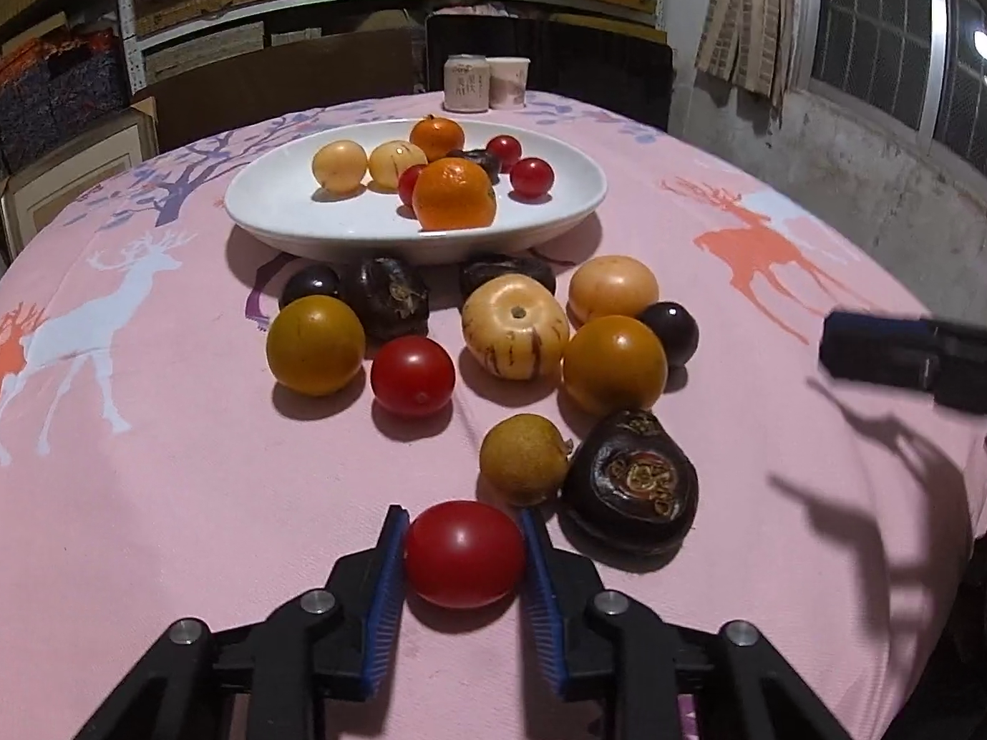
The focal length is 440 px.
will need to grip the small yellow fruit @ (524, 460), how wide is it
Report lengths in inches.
From the image, the width of the small yellow fruit @ (524, 460) is estimated at 1.0 inches.
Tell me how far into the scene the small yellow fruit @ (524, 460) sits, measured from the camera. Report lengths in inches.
Seen from the camera, the small yellow fruit @ (524, 460) lies at a depth of 4.8 inches.
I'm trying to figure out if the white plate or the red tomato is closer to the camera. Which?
Comparing how far the white plate and the red tomato are from the camera, the nearer is the red tomato.
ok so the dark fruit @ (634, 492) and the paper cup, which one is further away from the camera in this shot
As for the dark fruit @ (634, 492) and the paper cup, the farther away is the paper cup.
